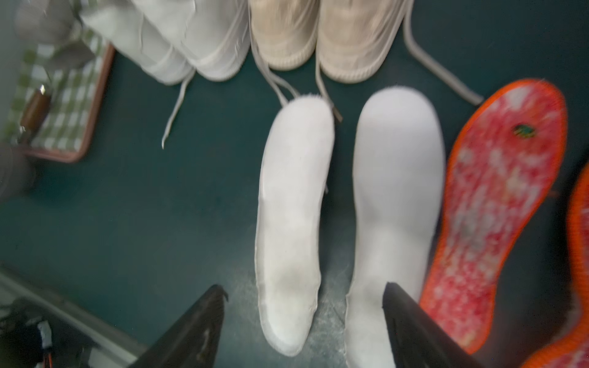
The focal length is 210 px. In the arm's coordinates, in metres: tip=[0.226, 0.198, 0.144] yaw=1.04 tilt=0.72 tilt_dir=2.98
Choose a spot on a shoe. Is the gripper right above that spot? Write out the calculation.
Shoe: at (285, 21)
Spot straight below the gripper: (336, 257)
Gap right in the picture ≈ -0.039 m
Gap up in the picture ≈ 0.231 m
Picture right, in the arm's axes = (cos(yaw), sin(yaw)) = (cos(1.04), sin(1.04)) = (0.506, 0.862)
Picture up, in the arm's axes = (-sin(yaw), cos(yaw)) = (-0.862, 0.506)
Move = gap right * picture right + gap up * picture up = -0.039 * (0.506, 0.862) + 0.231 * (-0.862, 0.506) = (-0.219, 0.083) m
Target = tip + move = (0.226, 0.198) + (-0.219, 0.083) = (0.007, 0.281) m
Distance to move = sqrt((-0.219)^2 + 0.083^2) = 0.234 m
Lined up (within 0.02 m)? 0.234 >= 0.02, so no
